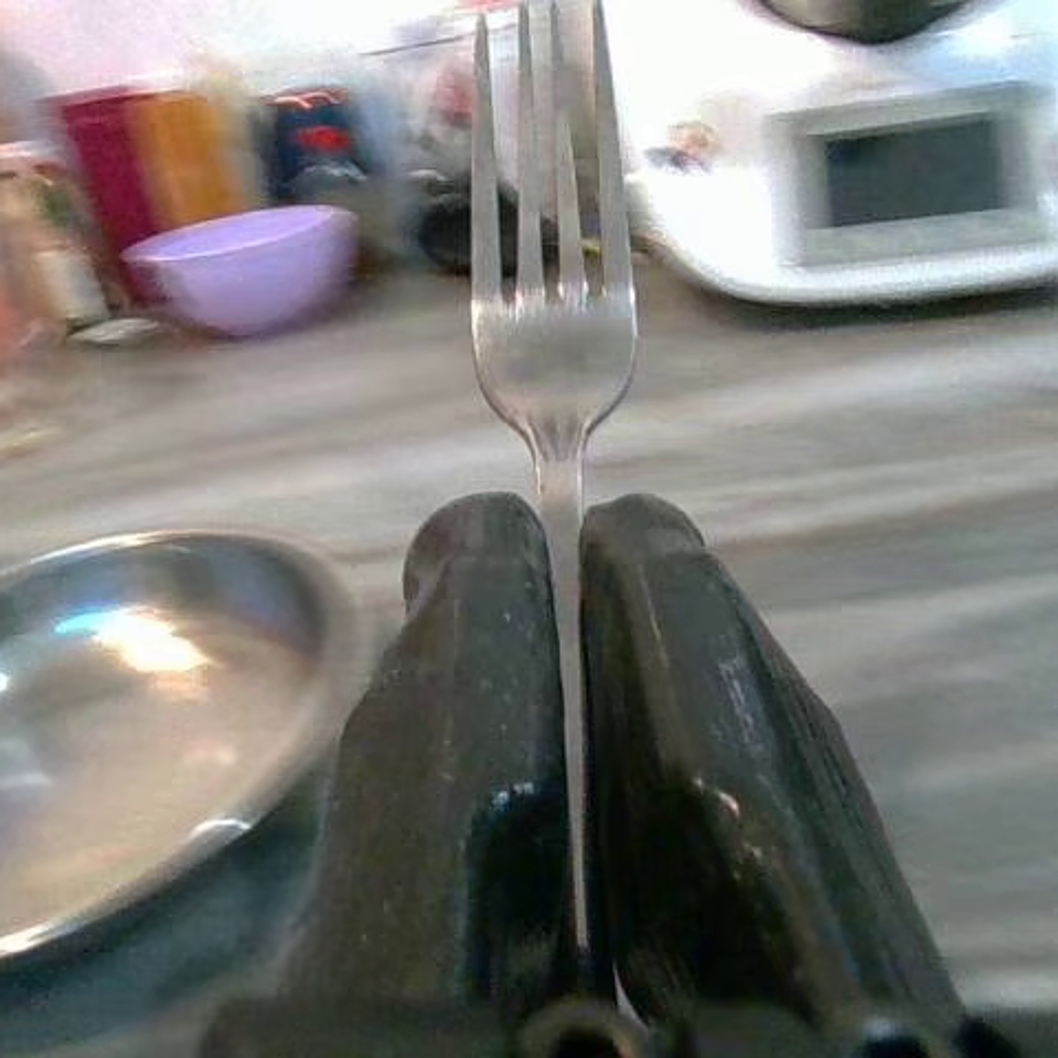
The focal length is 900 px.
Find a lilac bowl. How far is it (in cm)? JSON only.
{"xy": [247, 274], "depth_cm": 54.6}
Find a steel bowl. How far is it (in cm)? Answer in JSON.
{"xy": [31, 693], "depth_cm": 24.2}
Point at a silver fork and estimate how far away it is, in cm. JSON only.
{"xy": [556, 353], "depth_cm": 12.1}
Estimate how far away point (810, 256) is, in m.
0.418
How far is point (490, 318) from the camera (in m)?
0.124
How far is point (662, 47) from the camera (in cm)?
45.5
